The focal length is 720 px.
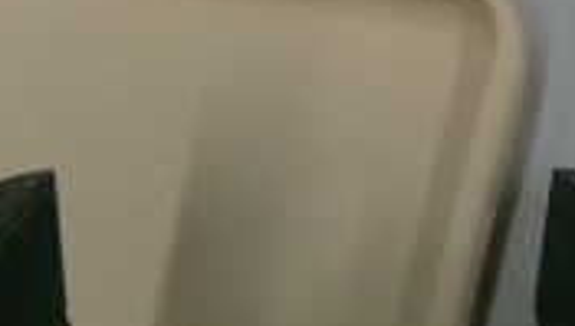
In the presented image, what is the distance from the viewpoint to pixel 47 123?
0.457 ft

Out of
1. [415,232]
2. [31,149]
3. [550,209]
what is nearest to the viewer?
[550,209]

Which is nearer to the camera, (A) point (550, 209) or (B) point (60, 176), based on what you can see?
(A) point (550, 209)

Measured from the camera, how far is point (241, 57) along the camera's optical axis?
0.425 feet

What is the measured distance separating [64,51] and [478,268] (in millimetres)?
88

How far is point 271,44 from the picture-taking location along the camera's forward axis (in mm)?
128

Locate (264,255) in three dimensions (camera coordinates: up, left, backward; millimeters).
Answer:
(-16, 4, -124)

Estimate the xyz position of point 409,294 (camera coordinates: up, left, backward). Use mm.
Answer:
(-21, -19, -116)

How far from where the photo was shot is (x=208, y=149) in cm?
12.9

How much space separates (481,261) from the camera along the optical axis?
0.370ft

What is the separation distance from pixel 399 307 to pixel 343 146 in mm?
28

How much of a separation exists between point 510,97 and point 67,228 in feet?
0.27

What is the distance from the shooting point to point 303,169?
12.4 centimetres

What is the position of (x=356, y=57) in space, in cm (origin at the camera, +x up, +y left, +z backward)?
(1.8, -1.2, -12.4)

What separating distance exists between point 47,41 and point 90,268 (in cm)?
4.7

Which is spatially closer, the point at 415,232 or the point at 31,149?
the point at 415,232

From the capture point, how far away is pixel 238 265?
125 millimetres

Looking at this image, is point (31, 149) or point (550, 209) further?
point (31, 149)

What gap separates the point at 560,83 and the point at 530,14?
0.01 m

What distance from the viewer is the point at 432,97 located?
4.70 inches

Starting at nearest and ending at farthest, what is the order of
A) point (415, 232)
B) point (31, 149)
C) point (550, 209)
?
point (550, 209)
point (415, 232)
point (31, 149)

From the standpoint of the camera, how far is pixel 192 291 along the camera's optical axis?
12.6 cm
